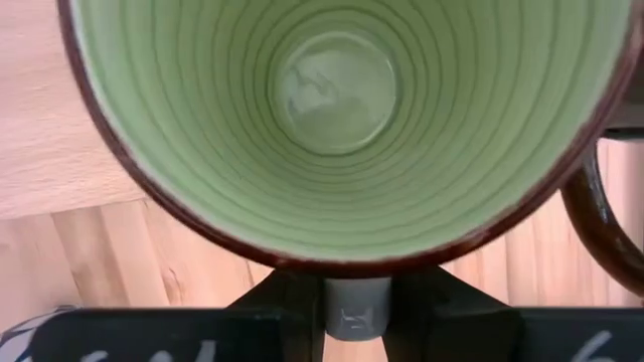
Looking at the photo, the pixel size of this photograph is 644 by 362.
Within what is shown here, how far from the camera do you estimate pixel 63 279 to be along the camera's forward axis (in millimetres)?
333

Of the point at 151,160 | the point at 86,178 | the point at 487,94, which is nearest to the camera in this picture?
the point at 151,160

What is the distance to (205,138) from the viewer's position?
0.280ft

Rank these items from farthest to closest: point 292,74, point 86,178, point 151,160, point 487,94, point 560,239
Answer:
point 560,239, point 86,178, point 292,74, point 487,94, point 151,160

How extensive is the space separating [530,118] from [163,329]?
0.242 ft

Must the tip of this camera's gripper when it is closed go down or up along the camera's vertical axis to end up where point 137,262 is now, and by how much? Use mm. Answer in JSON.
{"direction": "down", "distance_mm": 63}

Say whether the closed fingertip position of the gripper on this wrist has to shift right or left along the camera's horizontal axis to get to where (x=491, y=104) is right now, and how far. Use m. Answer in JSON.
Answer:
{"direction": "right", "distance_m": 0.032}

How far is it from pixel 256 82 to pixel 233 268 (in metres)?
0.248

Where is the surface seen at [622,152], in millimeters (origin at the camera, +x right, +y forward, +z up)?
(284, 302, 28)

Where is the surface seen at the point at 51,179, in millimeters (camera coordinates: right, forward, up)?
(-139, 169, 1)

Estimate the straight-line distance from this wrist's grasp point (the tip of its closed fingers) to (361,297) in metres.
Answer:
0.030

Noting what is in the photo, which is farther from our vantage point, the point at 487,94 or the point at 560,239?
the point at 560,239

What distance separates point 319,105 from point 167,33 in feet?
0.260

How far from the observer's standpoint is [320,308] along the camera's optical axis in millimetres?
80

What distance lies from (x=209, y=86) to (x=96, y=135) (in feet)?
0.345

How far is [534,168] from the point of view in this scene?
0.060 m

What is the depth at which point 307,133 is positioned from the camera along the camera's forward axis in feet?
0.490

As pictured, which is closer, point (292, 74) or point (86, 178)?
point (292, 74)

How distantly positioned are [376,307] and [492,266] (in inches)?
11.66

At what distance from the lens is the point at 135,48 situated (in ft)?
0.219

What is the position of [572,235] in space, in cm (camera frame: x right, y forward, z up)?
(25.0, 31.9, -5.3)

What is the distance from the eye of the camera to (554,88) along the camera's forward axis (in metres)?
0.062

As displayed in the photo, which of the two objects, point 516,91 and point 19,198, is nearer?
point 516,91

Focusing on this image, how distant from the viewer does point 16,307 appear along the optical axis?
340 mm

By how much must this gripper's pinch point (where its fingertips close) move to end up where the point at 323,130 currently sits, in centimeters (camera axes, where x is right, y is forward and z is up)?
(-0.9, 4.0, 4.2)

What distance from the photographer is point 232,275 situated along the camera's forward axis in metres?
0.331

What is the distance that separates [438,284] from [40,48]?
0.200 meters
